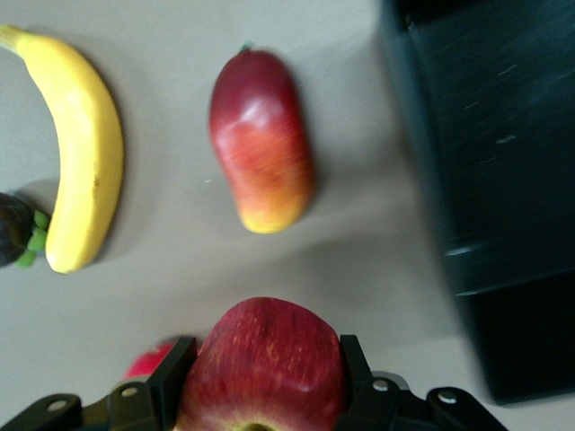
nearest pick (the spot at 278,84, the spot at 327,236):
the spot at 278,84
the spot at 528,379 depth (from camera):
22 centimeters
the spot at 281,320 vs the spot at 464,133 nearer camera:
the spot at 281,320
the spot at 494,270 z-depth:
27 centimeters
measured depth of the spot at 162,243:
30 centimeters
Distance (the spot at 494,270, the spot at 281,320):
21 centimeters
